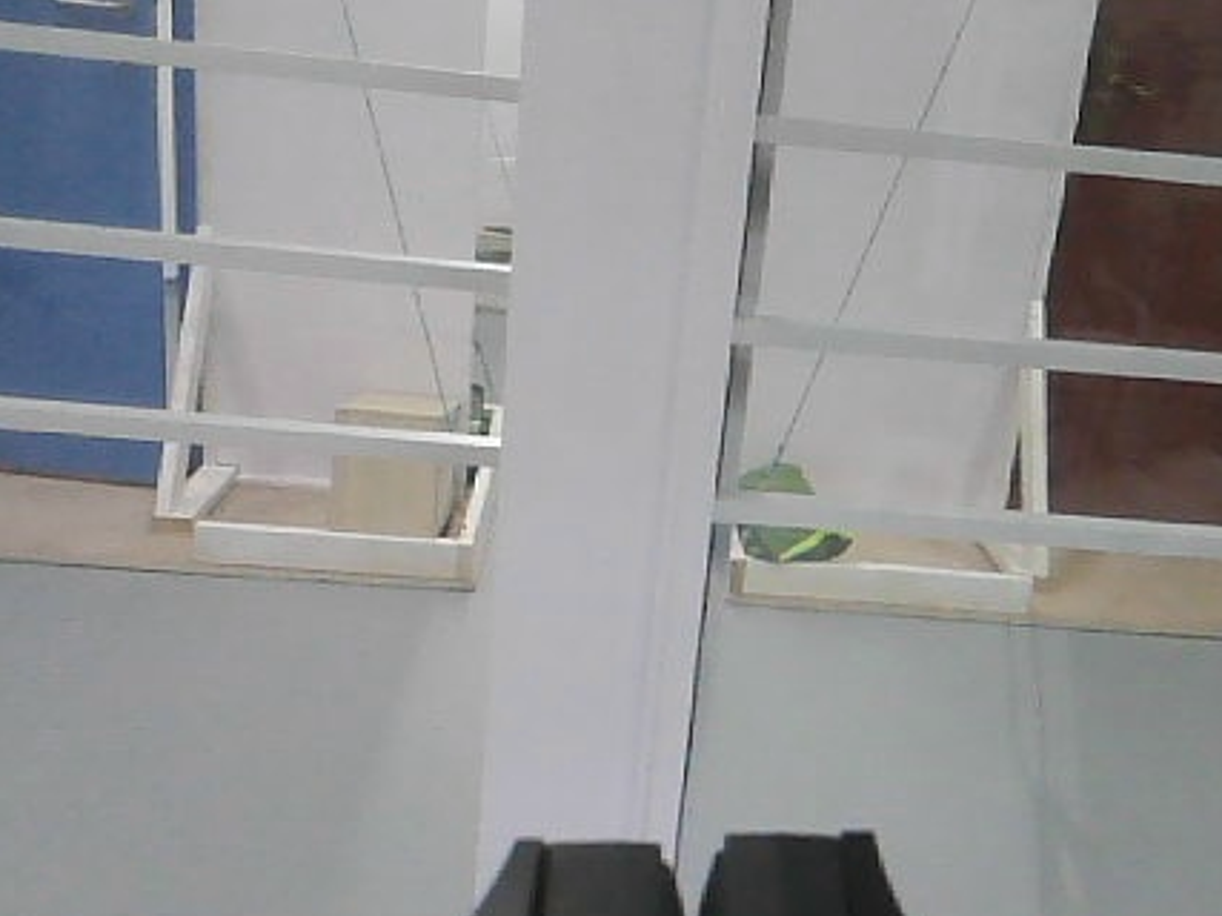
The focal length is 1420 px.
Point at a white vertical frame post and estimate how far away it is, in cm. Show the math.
Location: (625, 413)
Edges: (507, 411), (721, 428)
Span in pixels = √((721 - 507)² + (428 - 411)²) = 215 px
Physical span ≈ 7.5 cm
Depth = focal length · physical span / span in pixels = 1420 · 7.5 / 215 = 49.5 cm
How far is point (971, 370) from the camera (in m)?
0.51
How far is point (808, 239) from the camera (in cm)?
48.4
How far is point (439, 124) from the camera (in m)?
0.51
